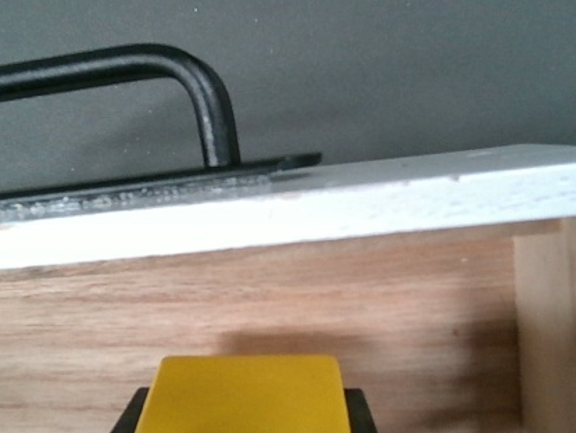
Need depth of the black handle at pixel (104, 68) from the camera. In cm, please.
12.4 cm
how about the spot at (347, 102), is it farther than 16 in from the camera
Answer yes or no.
no
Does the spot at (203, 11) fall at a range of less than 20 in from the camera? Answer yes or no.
yes
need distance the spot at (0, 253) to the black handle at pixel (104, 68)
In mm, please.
51 mm
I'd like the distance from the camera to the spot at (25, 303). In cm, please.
16.8 cm
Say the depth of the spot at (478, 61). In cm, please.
25.6 cm
